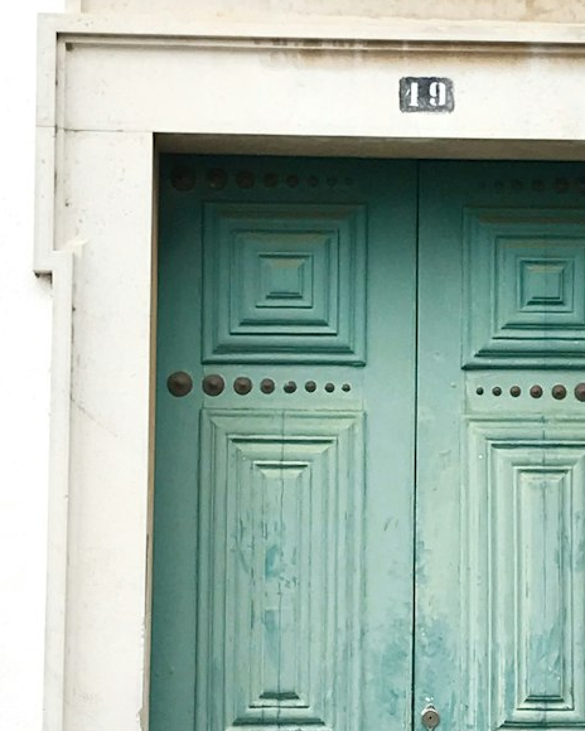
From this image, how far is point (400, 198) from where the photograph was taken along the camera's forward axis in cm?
491

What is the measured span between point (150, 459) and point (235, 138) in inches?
36.9

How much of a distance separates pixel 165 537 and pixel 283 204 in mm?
1042

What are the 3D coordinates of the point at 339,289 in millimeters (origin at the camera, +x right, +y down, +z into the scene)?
(140, -222, 4843)

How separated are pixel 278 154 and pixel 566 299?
948 millimetres

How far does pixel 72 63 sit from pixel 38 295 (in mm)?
655

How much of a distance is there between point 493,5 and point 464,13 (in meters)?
0.09

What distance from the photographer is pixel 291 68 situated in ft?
15.3

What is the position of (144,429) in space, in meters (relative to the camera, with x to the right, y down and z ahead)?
(-0.41, 0.18, 4.56)

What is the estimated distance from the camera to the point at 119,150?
4672 millimetres

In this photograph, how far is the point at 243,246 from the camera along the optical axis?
489cm

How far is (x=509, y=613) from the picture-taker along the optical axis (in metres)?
4.69

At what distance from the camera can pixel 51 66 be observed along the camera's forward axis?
465cm

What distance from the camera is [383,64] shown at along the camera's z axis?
4668 mm

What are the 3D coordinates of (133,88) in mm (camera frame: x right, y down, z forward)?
(-442, -767, 4689)

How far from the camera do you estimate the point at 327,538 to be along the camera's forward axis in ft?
15.5

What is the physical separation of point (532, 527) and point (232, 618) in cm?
91

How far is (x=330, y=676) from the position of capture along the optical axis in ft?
15.3
